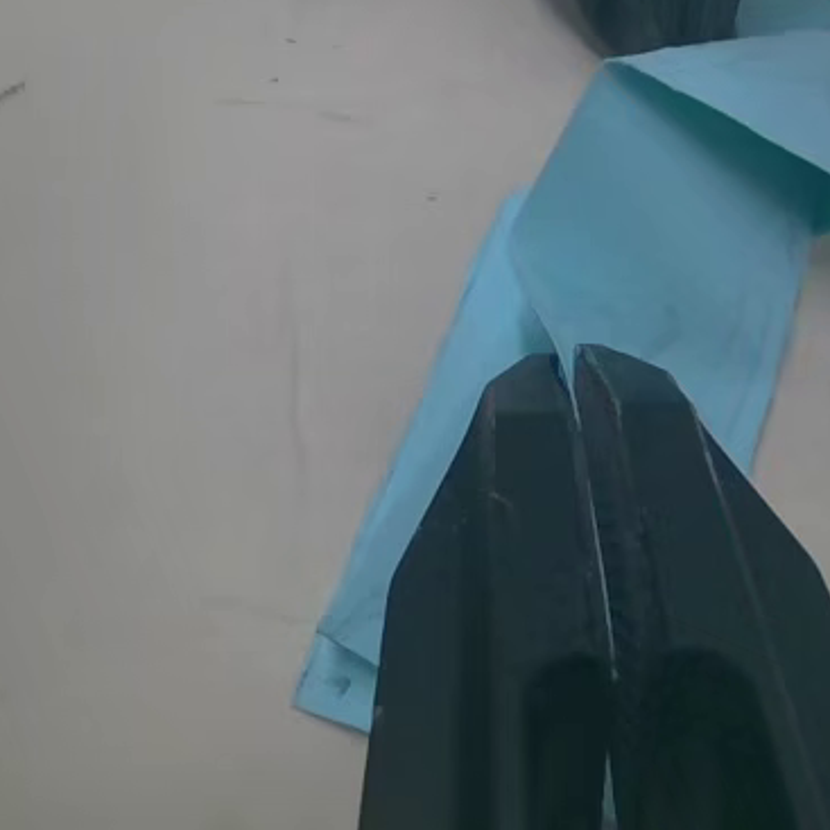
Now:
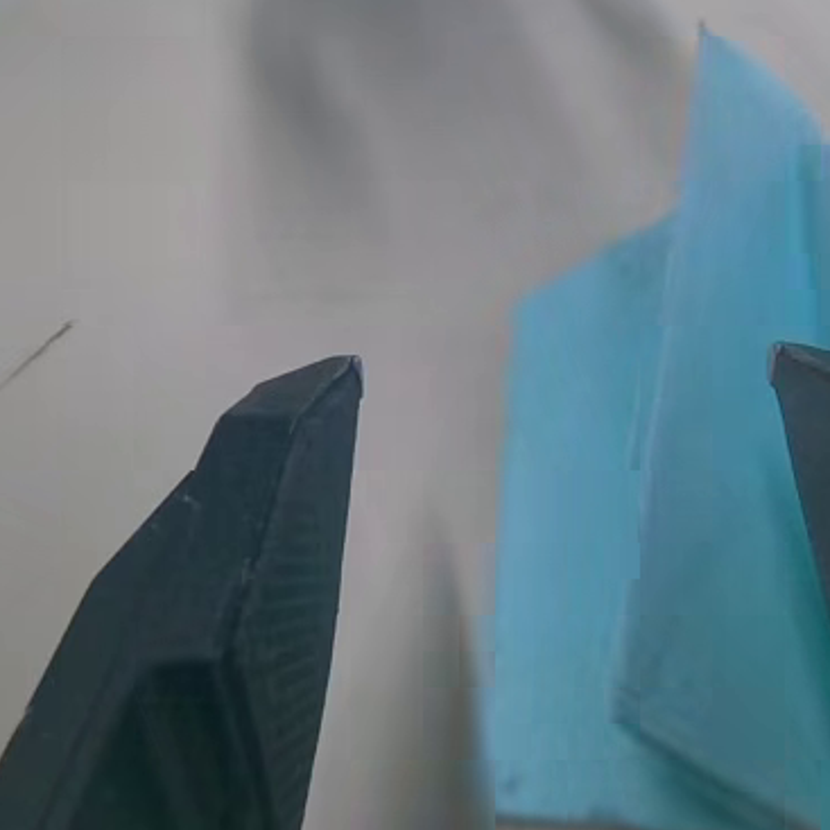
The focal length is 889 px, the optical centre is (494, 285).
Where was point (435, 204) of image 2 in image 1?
[496, 20]
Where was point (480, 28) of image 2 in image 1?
out of view
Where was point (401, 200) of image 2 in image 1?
[458, 7]
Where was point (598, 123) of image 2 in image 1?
out of view
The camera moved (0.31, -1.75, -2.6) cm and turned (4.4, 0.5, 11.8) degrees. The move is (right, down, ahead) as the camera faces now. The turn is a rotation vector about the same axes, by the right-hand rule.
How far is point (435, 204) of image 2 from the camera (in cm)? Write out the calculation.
In image 1: (496, 20)
Lens distortion: small
Without the rotation = (496, 20) rotated by (-4.4, -0.5, -11.8) degrees = (442, 98)
Disparity in y = 98 − 204 = -106 px
Pixels from centre = 98 − 285 = -187 px
Depth = (focal length × move down − pixels from centre × move ahead) / disparity = (889 × (-1.75) − (-187) × (-2.6)) / (-106) = (-1555.75 − 486.2) / (-106) = -2041.95 / (-106) = 19.3 cm
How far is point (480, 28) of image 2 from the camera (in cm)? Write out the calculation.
In image 1: out of view, so can't triangulate
Estimated depth ≈ 23.0 cm
